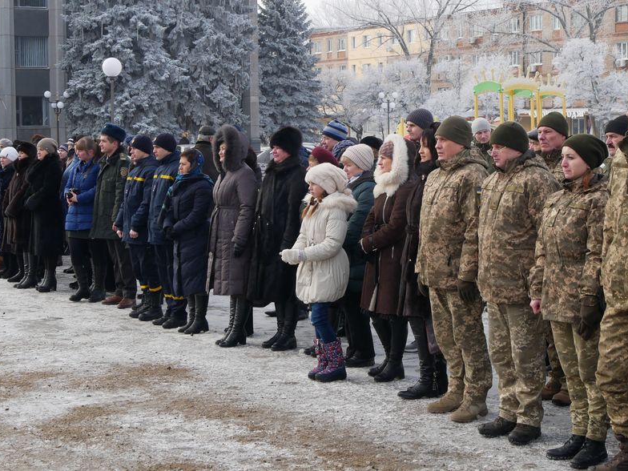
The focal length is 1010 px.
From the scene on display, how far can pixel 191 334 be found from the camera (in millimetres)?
10375

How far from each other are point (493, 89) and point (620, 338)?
865 inches

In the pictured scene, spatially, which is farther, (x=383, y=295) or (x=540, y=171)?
(x=383, y=295)

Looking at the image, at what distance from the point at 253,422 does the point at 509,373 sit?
1.75m

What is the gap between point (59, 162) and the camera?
1368cm

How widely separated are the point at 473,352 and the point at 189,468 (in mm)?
2129

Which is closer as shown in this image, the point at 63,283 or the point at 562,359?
the point at 562,359

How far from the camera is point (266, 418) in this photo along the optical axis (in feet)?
22.9

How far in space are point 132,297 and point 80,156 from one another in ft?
6.47

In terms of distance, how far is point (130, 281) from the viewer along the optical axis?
1231cm

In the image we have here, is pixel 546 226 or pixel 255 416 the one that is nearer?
pixel 546 226

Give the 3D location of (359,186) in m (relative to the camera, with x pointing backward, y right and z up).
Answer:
(-8.62, 0.39, 0.42)

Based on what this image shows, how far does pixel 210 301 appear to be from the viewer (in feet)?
42.2

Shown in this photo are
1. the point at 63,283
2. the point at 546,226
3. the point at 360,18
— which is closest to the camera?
the point at 546,226

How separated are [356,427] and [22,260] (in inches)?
362

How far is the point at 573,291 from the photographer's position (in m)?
5.77

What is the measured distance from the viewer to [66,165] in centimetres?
1552

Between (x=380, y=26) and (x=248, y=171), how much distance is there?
57855 mm

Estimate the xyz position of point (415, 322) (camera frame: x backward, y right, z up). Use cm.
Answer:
(-753, 76, -65)

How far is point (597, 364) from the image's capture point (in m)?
5.79

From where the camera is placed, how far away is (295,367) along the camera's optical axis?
8.75 meters

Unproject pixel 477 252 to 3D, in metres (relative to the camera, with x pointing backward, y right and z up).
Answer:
(-6.58, 1.06, -0.11)

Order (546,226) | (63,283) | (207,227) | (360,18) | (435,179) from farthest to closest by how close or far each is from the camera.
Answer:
1. (360,18)
2. (63,283)
3. (207,227)
4. (435,179)
5. (546,226)
